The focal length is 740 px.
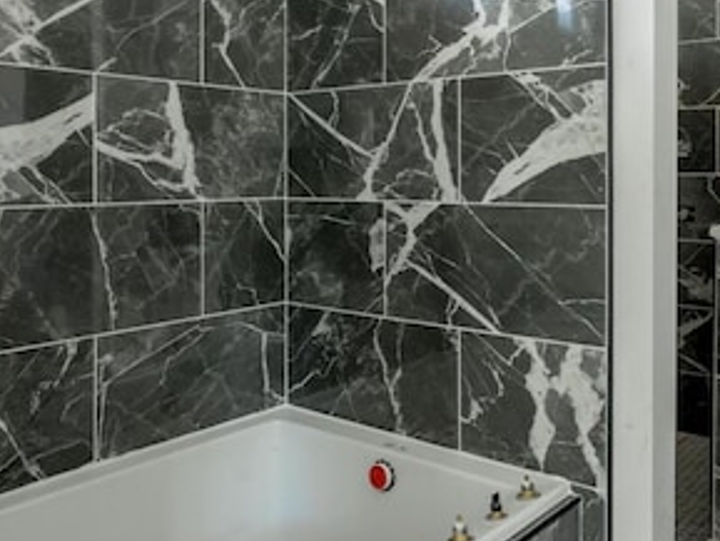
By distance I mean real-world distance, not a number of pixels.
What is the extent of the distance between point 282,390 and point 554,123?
112 centimetres

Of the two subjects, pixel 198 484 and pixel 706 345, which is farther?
pixel 706 345

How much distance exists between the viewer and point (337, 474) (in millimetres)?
1950

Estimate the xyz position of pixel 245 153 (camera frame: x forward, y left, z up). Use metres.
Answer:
(2.01, 0.30, 0.32)

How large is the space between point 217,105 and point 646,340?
1191mm

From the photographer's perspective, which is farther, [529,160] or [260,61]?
[260,61]

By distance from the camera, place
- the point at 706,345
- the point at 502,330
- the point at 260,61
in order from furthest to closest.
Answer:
1. the point at 706,345
2. the point at 260,61
3. the point at 502,330

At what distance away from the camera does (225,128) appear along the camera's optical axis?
1955 millimetres

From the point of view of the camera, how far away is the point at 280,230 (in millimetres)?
2133

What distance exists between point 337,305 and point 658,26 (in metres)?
1.08

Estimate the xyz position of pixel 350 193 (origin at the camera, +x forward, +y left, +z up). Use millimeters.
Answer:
(1967, 21, 210)

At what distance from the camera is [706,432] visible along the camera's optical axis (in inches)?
112

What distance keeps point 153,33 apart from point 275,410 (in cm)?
107

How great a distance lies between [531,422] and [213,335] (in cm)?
85

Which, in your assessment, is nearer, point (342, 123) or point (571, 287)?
point (571, 287)

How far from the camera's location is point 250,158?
2.02 m

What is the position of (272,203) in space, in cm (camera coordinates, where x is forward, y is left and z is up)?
(211, 24, 20)

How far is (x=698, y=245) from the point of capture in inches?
121

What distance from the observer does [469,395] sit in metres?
1.77

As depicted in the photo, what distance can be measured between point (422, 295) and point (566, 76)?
64 cm

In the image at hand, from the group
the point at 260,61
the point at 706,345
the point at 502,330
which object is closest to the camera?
the point at 502,330

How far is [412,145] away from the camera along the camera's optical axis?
1.81 metres

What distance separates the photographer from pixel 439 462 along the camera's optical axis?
69.9 inches
